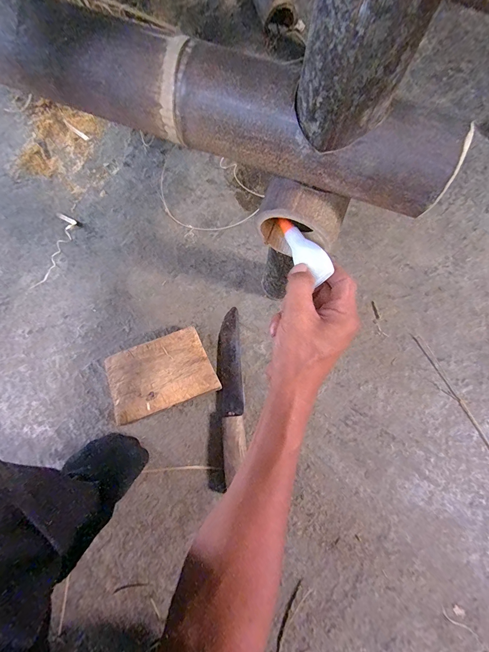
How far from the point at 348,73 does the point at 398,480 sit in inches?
21.42

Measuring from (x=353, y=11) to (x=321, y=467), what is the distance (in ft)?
1.748

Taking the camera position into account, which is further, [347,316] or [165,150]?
[165,150]

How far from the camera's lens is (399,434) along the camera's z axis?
0.524 m

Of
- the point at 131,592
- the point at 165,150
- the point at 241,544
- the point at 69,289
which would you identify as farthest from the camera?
the point at 165,150

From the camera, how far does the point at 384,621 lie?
0.463 metres

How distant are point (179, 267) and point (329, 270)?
14.23 inches

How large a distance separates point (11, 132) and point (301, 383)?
799mm

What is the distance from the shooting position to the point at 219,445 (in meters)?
0.514

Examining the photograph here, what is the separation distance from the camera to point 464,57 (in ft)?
2.302

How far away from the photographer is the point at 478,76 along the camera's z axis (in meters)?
0.692

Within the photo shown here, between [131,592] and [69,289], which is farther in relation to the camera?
[69,289]

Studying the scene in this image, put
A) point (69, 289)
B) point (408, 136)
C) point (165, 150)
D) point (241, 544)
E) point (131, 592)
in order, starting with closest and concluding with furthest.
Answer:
point (408, 136), point (241, 544), point (131, 592), point (69, 289), point (165, 150)

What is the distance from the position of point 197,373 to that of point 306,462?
231 mm

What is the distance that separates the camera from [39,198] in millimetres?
625

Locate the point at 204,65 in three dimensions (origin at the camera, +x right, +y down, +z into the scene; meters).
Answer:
(-0.029, -0.190, 0.229)

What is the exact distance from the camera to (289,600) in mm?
469

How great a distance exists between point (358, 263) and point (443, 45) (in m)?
0.575

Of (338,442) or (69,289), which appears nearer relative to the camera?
(338,442)

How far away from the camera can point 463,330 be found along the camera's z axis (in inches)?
22.17

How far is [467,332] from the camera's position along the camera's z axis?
1.841 ft

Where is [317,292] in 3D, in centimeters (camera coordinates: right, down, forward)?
(7.5, -3.4, 31.9)

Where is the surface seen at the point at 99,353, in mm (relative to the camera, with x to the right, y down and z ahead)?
(-255, 49, 554)
